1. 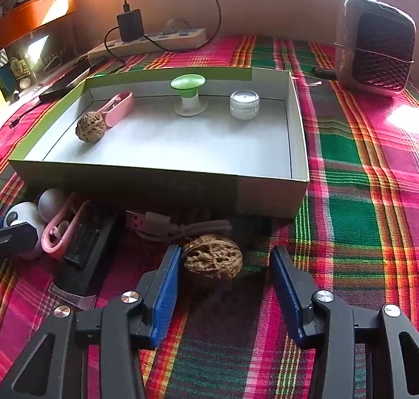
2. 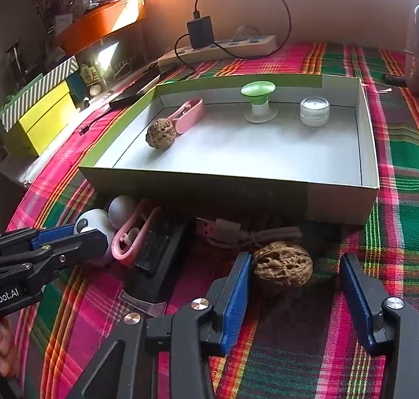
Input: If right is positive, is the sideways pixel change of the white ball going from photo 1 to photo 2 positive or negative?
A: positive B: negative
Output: A
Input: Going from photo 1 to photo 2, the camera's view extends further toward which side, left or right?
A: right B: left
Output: B
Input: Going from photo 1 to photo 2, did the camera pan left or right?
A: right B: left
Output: B
